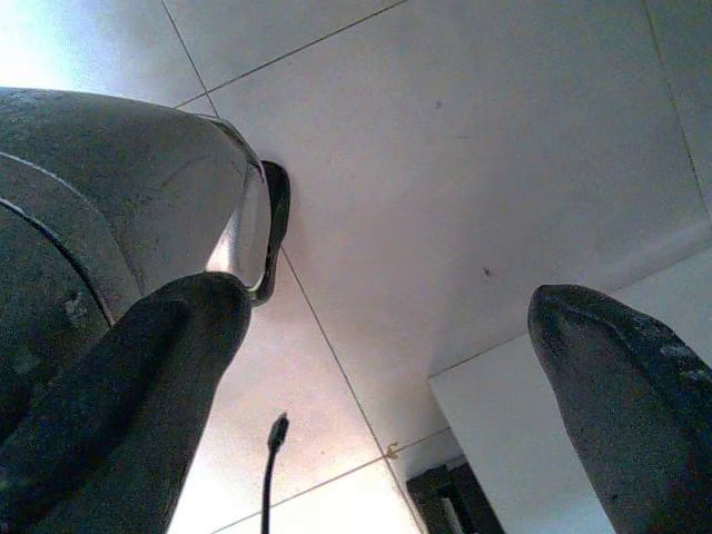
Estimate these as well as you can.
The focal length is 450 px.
How far off is the spot at pixel (549, 190) from whoever took this picture?
Answer:
About 621 millimeters
How far off is the tiled floor at pixel (467, 167) from whoever took this picture?
Answer:
About 604 millimeters
How far off is the spot at pixel (316, 36) from whoever took this picture?
Answer:
About 558 millimeters
